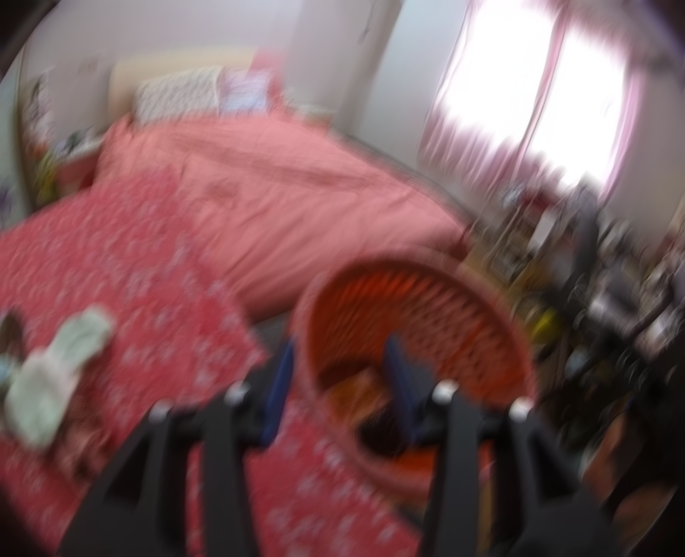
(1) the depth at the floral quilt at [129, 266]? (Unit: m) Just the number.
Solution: 0.193
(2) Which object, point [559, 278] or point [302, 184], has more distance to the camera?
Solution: point [559, 278]
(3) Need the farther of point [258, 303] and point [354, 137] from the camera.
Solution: point [354, 137]
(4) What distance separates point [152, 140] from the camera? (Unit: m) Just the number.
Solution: 1.030
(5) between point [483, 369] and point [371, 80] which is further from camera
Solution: point [371, 80]
